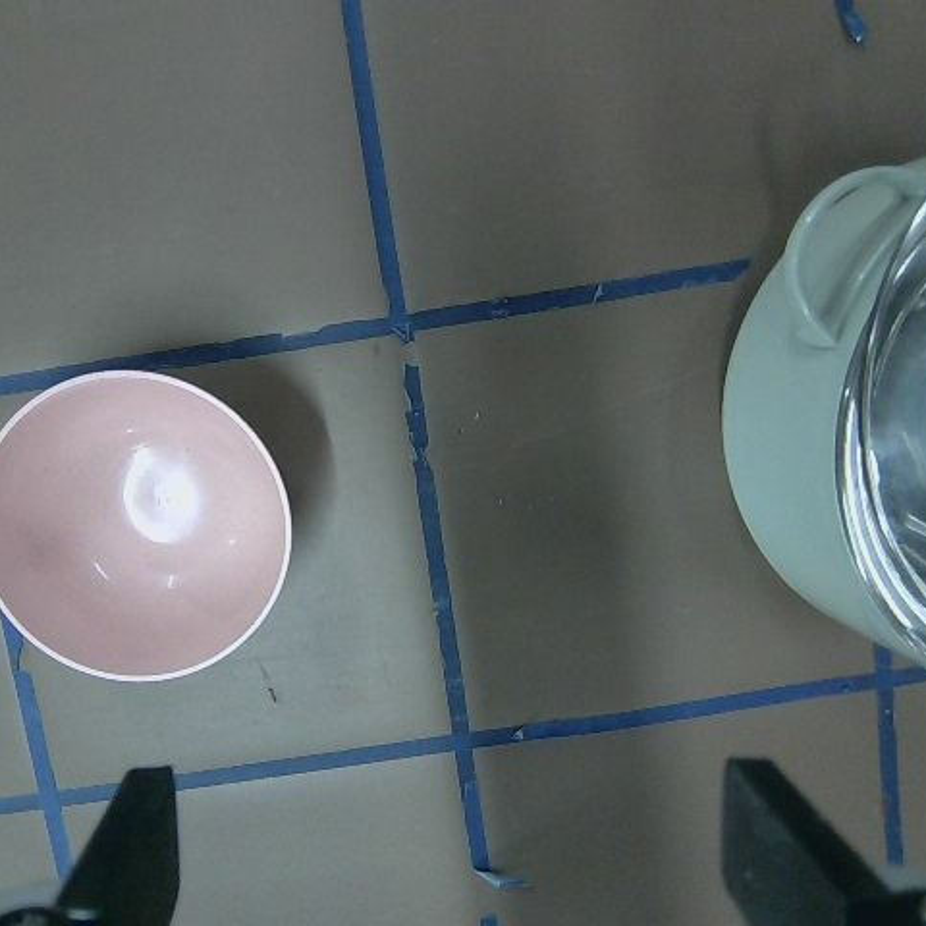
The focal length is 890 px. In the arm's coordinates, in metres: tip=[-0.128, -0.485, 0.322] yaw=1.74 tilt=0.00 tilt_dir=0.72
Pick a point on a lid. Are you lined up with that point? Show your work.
Lid: pixel (915, 386)
Where the gripper would land: (400, 502)
Offset right in the picture: about 0.250 m
Offset up in the picture: about 0.058 m
Picture right, in the arm's axes = (cos(yaw), sin(yaw)) = (cos(1.74), sin(1.74)) = (-0.168, 0.986)
Picture up, in the arm's axes = (-sin(yaw), cos(yaw)) = (-0.986, -0.168)
Move = offset right * picture right + offset up * picture up = 0.250 * (-0.168, 0.986) + 0.058 * (-0.986, -0.168) = (-0.099, 0.237) m
Goal = tip + move = (-0.128, -0.485) + (-0.099, 0.237) = (-0.227, -0.248) m
Distance to move = sqrt((-0.099)^2 + 0.237^2) = 0.257 m
Lined up (within 0.02 m)? 0.257 >= 0.02, so no
